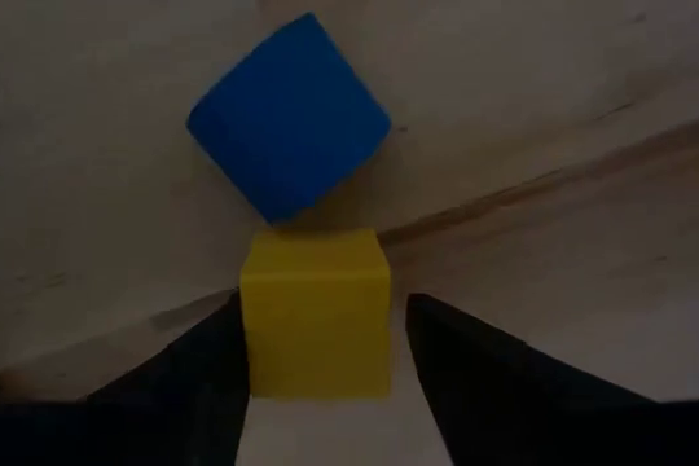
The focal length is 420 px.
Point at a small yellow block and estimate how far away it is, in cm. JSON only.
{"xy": [313, 311], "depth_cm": 7.8}
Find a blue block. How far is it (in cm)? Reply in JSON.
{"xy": [288, 115], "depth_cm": 8.0}
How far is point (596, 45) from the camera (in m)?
0.090
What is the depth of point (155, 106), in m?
0.099
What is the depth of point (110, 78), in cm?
9.8
